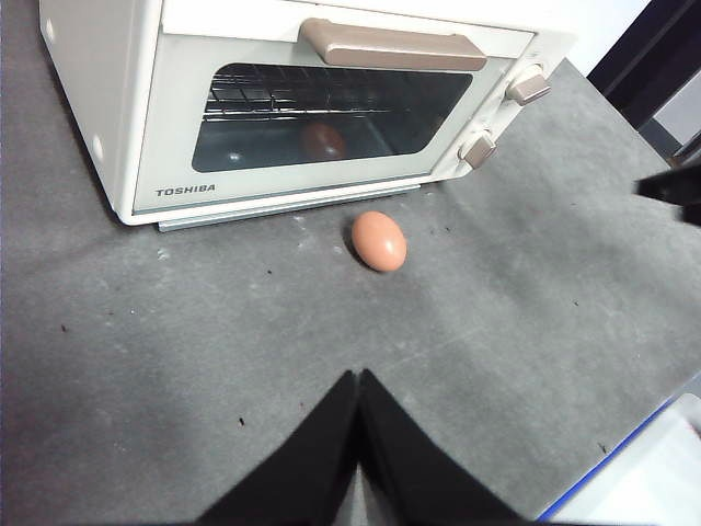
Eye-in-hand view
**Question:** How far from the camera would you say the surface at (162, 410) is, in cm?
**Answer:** Roughly 30.8 cm from the viewpoint.

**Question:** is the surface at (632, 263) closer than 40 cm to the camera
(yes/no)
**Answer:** no

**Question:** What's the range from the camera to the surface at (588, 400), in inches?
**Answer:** Roughly 18.7 in from the viewpoint.

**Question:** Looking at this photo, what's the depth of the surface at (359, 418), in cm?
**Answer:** Roughly 10.6 cm from the viewpoint.

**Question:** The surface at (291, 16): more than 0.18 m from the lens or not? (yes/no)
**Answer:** yes

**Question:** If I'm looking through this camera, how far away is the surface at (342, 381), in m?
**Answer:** 0.113 m, roughly.

